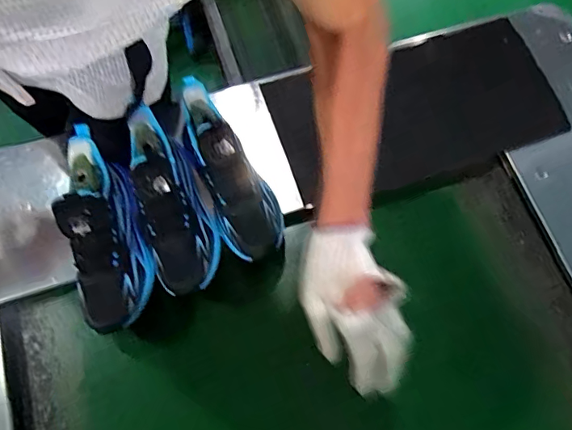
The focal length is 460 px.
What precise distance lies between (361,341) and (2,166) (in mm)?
582

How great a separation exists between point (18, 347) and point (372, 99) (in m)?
0.57

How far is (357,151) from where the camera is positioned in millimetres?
449

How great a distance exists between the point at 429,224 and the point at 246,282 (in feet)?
1.00

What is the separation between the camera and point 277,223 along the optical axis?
0.63m

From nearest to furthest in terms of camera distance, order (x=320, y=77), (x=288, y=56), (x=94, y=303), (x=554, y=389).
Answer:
(x=320, y=77) → (x=94, y=303) → (x=554, y=389) → (x=288, y=56)

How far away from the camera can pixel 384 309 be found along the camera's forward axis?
1.549ft

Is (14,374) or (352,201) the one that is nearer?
(352,201)

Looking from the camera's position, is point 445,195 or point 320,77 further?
point 445,195

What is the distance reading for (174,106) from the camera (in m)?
0.79

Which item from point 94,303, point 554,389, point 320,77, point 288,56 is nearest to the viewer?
point 320,77

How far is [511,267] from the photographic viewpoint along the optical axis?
27.09 inches

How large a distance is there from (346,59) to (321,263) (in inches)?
7.92

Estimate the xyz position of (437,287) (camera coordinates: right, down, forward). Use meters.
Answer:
(0.238, 0.114, 0.718)

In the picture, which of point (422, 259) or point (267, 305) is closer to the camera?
point (267, 305)

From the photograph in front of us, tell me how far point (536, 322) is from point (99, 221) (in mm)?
620

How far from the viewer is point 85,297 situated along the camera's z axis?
1.900ft

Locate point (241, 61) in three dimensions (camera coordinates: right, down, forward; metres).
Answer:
(-0.134, -0.468, 1.386)

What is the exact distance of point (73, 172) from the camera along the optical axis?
0.56 meters

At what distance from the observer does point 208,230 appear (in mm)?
623

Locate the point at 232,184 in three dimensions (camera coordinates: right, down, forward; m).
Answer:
(-0.071, -0.040, 0.602)

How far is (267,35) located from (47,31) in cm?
105.2

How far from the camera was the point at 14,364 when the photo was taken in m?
0.62
